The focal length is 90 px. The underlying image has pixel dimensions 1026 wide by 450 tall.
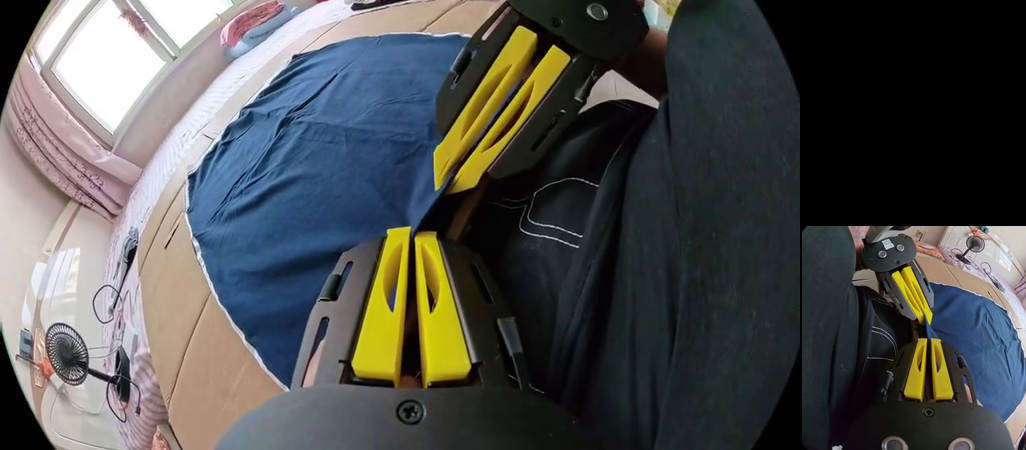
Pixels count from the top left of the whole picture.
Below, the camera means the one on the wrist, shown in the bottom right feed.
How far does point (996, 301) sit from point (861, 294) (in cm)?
97.8

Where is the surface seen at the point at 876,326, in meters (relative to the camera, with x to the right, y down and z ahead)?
(-0.090, -0.027, 0.219)

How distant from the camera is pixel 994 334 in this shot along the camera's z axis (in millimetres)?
366

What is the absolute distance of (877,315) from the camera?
0.236m

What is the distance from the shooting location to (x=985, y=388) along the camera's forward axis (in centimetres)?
24.6

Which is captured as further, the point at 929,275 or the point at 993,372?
the point at 929,275

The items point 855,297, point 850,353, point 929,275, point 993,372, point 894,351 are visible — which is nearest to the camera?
point 850,353

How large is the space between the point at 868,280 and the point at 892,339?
117.1 cm

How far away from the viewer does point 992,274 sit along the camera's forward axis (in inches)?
44.02

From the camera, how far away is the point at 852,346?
155 millimetres

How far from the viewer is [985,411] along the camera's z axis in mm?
34

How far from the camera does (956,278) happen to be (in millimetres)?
538

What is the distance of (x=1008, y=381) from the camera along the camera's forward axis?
0.886 feet

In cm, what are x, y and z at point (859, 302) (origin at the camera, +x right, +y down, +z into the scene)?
(-13.2, -8.3, 19.6)

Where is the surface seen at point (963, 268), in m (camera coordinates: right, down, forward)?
(0.487, -0.732, 0.724)

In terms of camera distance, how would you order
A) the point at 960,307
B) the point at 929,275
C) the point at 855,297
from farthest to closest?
the point at 929,275 > the point at 960,307 > the point at 855,297

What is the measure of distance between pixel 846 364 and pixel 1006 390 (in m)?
0.582

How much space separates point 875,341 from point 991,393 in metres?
0.433

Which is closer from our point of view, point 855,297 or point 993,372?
point 855,297

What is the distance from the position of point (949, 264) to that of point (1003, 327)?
0.871m

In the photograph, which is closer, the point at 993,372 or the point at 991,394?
the point at 991,394

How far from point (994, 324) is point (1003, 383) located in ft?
1.098

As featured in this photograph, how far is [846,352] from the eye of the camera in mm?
136
